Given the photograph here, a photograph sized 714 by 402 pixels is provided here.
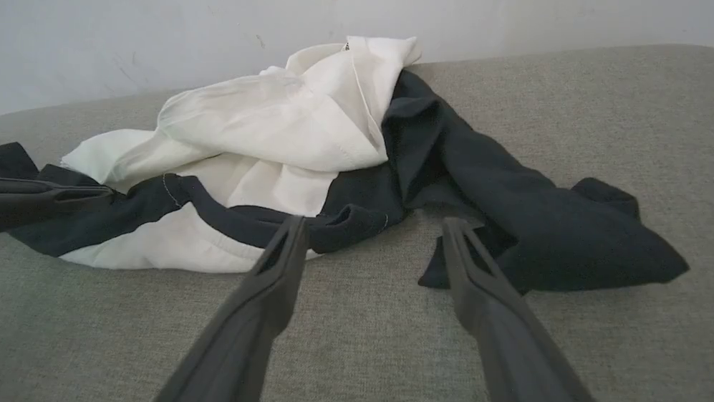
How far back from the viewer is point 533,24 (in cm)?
42.9

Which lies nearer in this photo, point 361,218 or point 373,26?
point 361,218

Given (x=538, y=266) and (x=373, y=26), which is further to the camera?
(x=373, y=26)

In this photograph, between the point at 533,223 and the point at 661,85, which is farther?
the point at 661,85

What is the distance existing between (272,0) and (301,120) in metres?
0.311

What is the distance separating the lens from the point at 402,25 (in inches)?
18.14

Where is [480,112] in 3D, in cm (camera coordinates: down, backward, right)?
(-7.3, -28.3, 10.1)

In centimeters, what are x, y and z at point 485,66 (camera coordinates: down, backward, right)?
(-13.7, -34.7, 13.0)

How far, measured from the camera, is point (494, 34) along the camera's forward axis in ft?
1.469

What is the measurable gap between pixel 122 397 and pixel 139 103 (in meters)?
0.355

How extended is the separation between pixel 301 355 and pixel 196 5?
50.4 centimetres

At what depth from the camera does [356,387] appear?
0.168m

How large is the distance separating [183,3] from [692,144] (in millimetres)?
591

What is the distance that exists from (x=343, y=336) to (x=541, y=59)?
331mm

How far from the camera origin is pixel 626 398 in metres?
0.143

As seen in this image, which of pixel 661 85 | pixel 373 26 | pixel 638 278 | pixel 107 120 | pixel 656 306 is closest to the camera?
pixel 638 278

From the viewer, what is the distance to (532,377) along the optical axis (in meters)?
0.064

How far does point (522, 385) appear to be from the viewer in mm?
64

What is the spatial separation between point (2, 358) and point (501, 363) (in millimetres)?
287

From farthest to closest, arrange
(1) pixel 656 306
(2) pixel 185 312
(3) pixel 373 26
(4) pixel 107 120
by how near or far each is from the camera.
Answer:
(3) pixel 373 26
(4) pixel 107 120
(2) pixel 185 312
(1) pixel 656 306

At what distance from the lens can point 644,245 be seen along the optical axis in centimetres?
13.8

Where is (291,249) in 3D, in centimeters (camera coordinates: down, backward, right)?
(1.3, -9.4, -1.7)

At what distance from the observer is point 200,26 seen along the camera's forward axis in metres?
0.510
